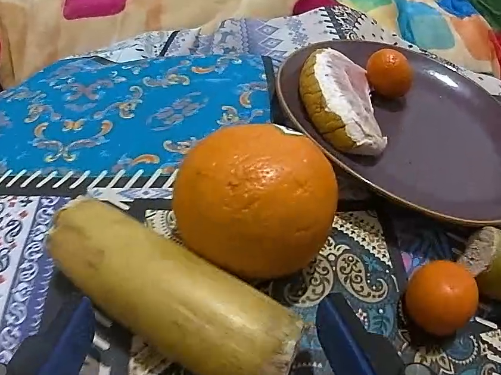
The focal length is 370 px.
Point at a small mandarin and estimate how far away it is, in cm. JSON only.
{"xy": [388, 73], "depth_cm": 22.0}
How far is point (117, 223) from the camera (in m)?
0.134
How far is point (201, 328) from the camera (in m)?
0.110
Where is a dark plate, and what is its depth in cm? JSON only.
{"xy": [461, 153], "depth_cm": 20.3}
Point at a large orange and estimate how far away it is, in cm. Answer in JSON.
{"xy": [255, 201], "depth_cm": 12.1}
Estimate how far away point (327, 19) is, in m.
0.375
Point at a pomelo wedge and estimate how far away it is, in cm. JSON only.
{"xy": [336, 106], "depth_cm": 18.8}
